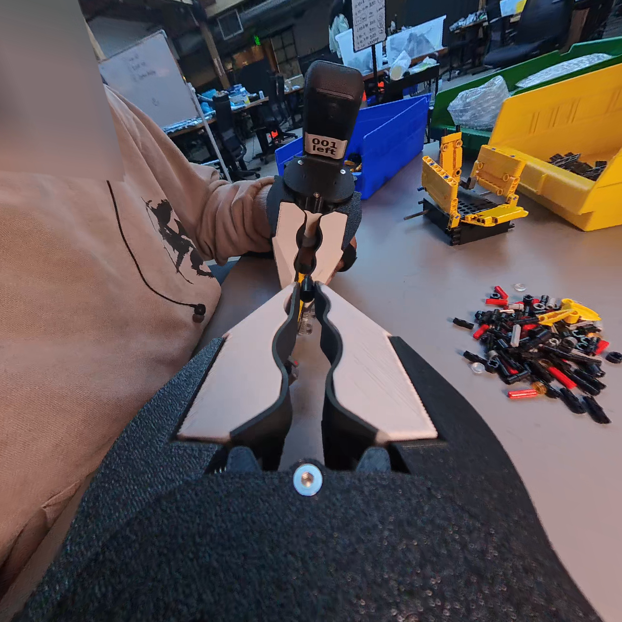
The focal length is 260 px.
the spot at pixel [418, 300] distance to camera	0.3 metres
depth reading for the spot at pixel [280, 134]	4.5 metres
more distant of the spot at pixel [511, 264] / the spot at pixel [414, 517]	The spot at pixel [511, 264]
